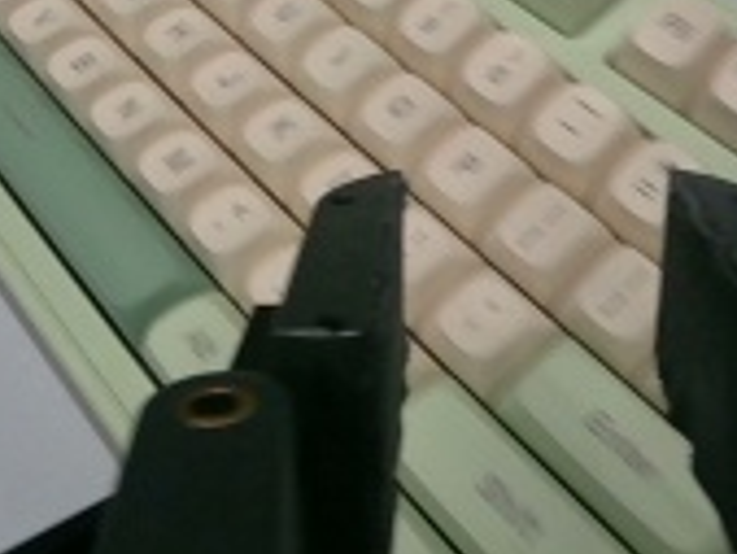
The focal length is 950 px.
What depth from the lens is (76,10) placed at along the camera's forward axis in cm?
21.6

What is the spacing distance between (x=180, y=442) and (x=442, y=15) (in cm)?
13.6

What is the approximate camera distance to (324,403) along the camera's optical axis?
0.249ft

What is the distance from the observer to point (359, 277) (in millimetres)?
82

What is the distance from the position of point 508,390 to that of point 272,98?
0.262ft

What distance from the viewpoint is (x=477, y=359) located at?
154 mm

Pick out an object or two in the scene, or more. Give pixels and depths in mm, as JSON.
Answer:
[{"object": "keyboard", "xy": [250, 37], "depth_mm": 203}]

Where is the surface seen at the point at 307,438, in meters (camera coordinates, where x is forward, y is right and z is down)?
(0.077, -0.005, 0.013)

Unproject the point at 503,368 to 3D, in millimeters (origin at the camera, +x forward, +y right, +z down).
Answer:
(153, 22, 14)

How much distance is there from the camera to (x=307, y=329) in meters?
0.075

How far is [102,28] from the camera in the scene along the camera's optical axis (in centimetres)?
21.7

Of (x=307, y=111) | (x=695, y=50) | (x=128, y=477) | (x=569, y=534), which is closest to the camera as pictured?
(x=128, y=477)

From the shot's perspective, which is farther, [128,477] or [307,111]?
[307,111]

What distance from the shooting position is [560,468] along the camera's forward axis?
146mm

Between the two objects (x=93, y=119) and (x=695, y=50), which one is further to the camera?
(x=93, y=119)

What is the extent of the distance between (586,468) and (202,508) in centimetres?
9.2

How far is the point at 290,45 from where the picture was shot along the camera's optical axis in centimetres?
19.6

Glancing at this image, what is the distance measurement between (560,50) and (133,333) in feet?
0.319
